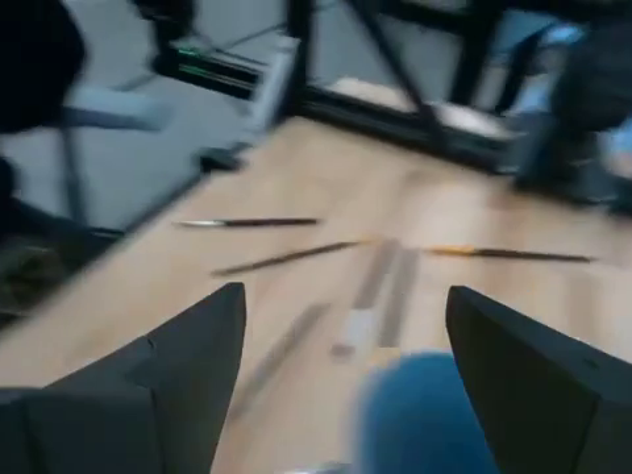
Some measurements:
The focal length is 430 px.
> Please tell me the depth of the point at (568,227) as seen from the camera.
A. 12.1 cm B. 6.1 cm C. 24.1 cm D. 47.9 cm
D
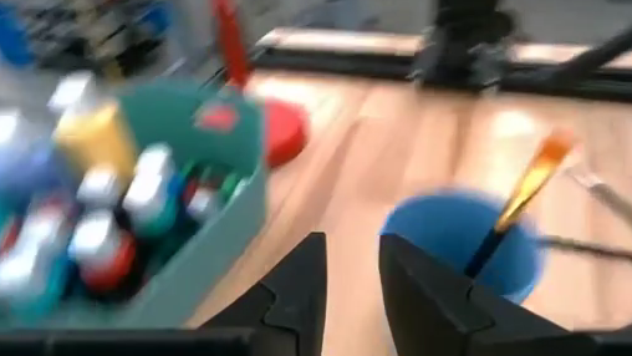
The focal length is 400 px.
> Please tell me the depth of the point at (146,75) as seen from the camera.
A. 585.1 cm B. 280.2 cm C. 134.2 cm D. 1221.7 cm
B
